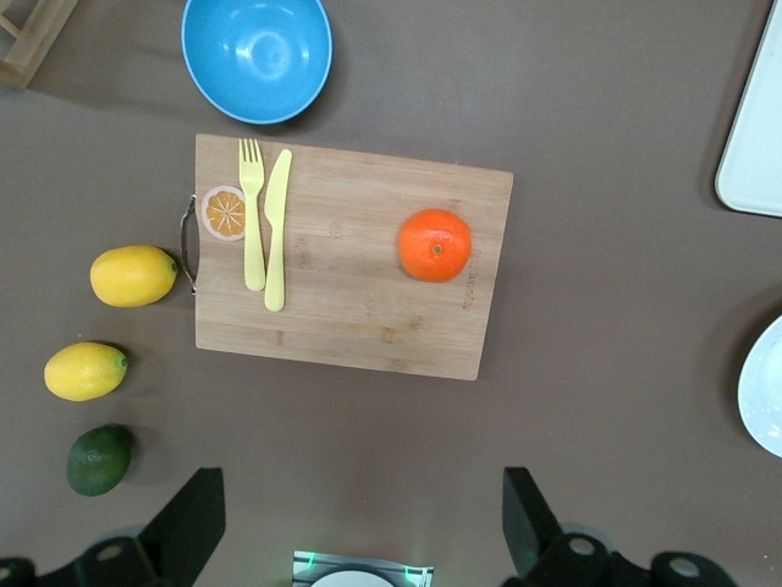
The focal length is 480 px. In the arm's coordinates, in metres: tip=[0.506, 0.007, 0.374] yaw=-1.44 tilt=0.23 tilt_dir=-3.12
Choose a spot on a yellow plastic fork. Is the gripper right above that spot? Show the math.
Yellow plastic fork: pixel (252, 212)
Where the gripper would land: (392, 250)
Error right in the picture ~ -0.145 m
Error up in the picture ~ 0.044 m
Picture right, in the arm's axes = (cos(yaw), sin(yaw)) = (cos(-1.44), sin(-1.44)) = (0.130, -0.991)
Picture up, in the arm's axes = (-sin(yaw), cos(yaw)) = (0.991, 0.130)
Move = error right * picture right + error up * picture up = -0.145 * (0.130, -0.991) + 0.044 * (0.991, 0.130) = (0.025, 0.149) m
Goal = tip + move = (0.506, 0.007) + (0.025, 0.149) = (0.531, 0.156) m
Length of the move = sqrt(0.025**2 + 0.149**2) = 0.151 m
Lined up (within 0.02 m)? 0.151 >= 0.02, so no
